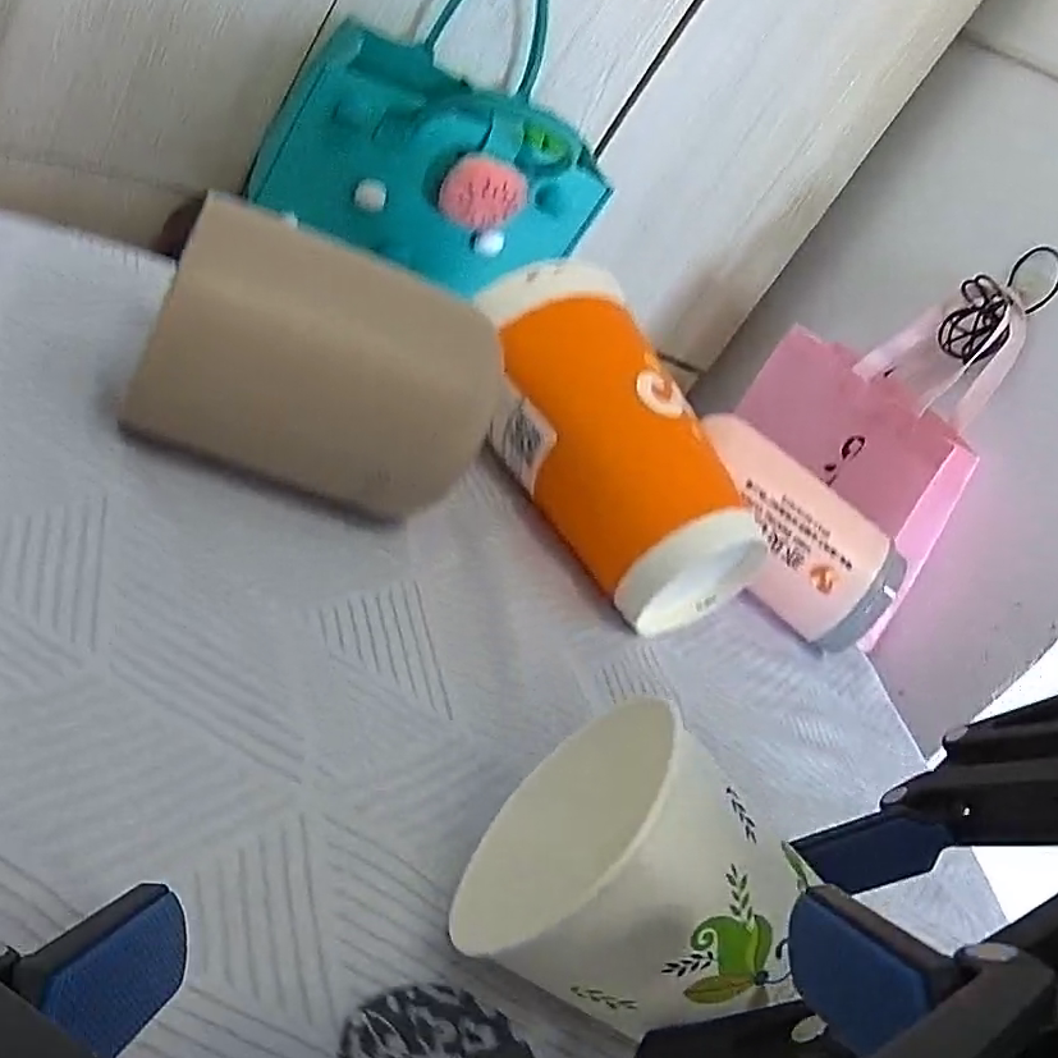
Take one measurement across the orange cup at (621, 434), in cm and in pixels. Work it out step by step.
True size ≈ 6.7 cm
Opposite edges: (528, 492), (683, 397)
Size in the image = √((683 - 528)² + (492 - 397)²) = 182 px
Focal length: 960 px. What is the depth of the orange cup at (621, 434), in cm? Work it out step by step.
Depth = focal length · true size / size in the image = 960 · 6.7 / 182 = 35.3 cm
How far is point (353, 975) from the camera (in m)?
0.192
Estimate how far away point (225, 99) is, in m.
0.792
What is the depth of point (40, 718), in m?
0.193
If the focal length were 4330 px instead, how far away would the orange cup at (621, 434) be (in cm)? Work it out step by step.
Depth = focal length · true size / size in the image = 4330 · 6.7 / 182 = 159.4 cm
